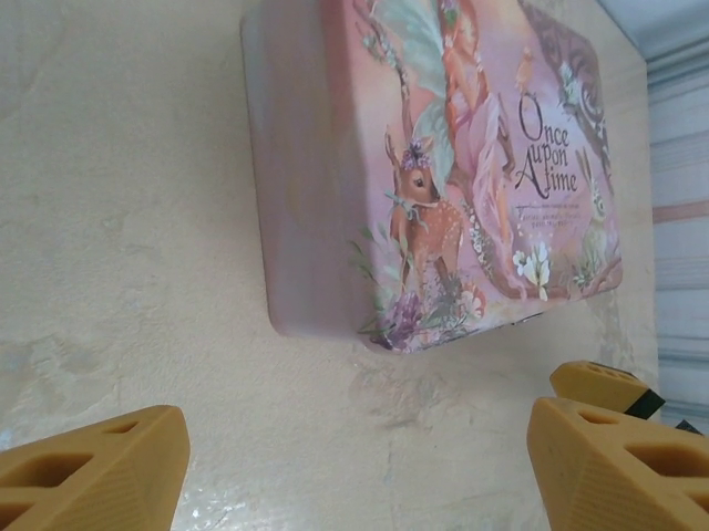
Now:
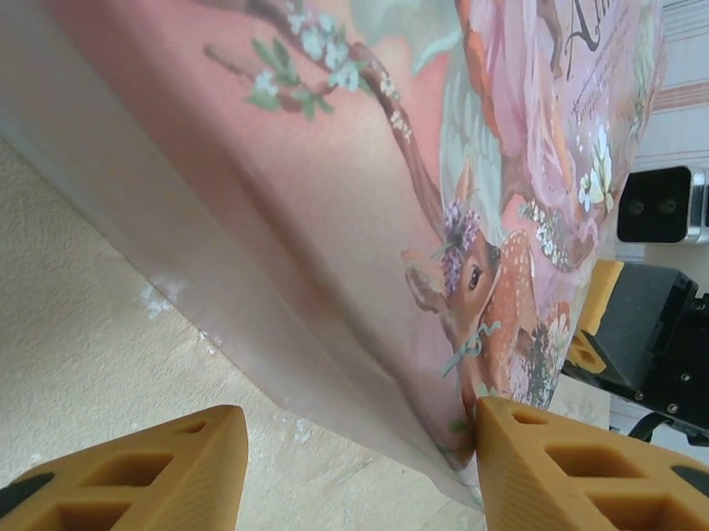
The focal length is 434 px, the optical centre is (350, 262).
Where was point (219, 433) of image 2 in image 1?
on the gripper
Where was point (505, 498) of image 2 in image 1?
on the gripper
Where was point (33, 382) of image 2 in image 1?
[244, 290]
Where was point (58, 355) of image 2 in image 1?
[255, 281]
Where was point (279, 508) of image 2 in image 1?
[347, 424]
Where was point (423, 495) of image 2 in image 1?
[451, 476]
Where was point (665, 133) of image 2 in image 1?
[699, 237]
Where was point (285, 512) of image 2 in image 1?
[350, 429]
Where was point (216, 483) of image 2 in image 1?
on the gripper
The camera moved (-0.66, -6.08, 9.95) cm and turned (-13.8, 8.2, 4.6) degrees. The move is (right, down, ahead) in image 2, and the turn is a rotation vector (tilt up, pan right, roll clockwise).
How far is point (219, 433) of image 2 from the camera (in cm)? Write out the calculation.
Match in image 1: it moves with the camera, so can't triangulate
Depth by eye ≈ 7.8 cm
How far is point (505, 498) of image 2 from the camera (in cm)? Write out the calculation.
Match in image 1: it moves with the camera, so can't triangulate
Depth by eye ≈ 7.2 cm
